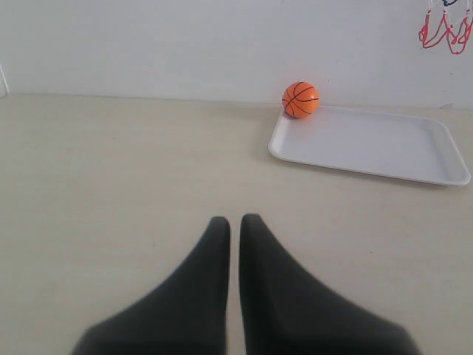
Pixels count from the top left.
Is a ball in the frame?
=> yes
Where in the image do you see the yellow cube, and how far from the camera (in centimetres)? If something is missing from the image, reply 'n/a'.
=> n/a
